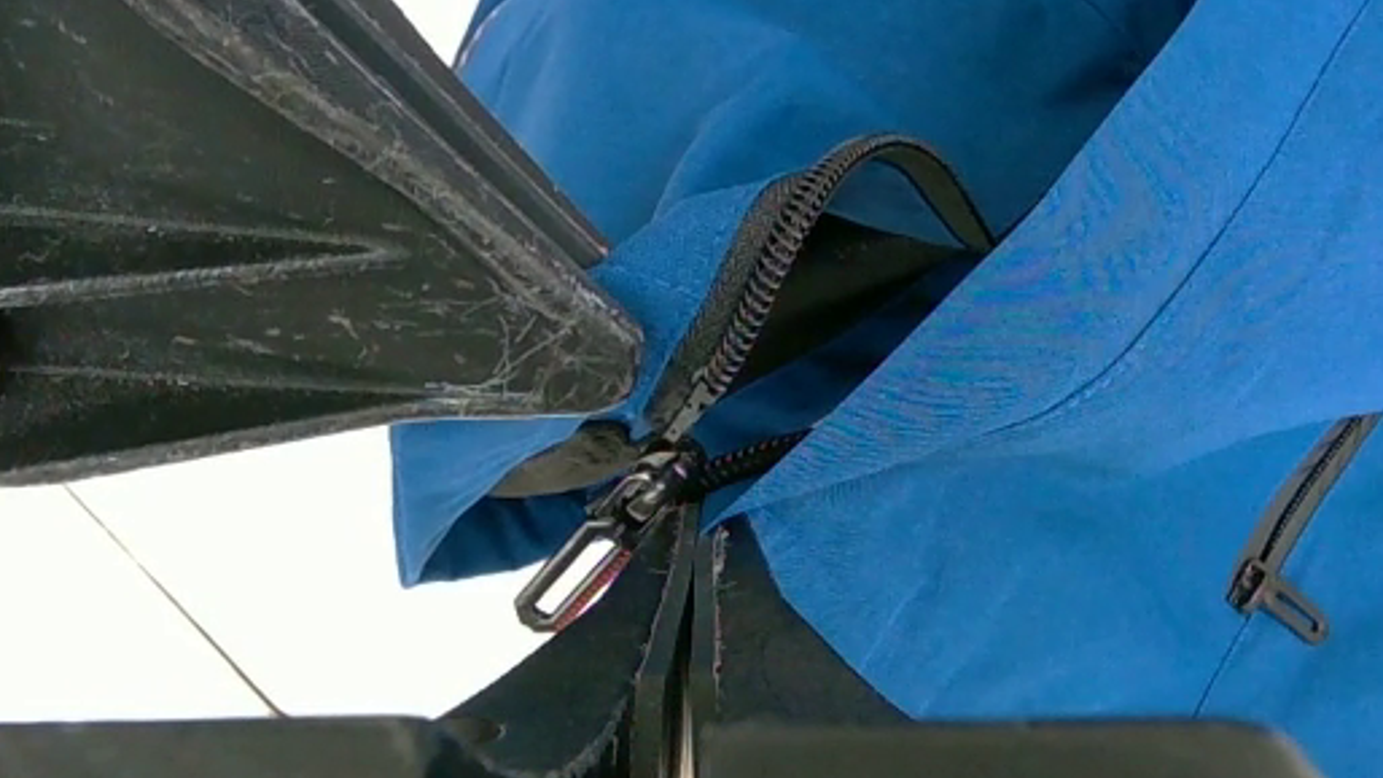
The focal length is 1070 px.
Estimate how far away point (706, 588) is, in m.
0.108
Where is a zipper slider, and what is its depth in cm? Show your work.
Location: (1260, 590)
Opposite edges: (1236, 579), (1328, 625)
Apparent size = √((1328 − 1236)² + (625 − 579)²) = 103 px
True size ≈ 2.9 cm
Distance = focal length × true size ÷ apparent size = 1070 × 2.9 ÷ 103 = 30.1 cm
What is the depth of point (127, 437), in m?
0.116
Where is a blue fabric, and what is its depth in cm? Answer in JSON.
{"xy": [1265, 87], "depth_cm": 17.3}
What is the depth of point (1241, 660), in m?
0.292
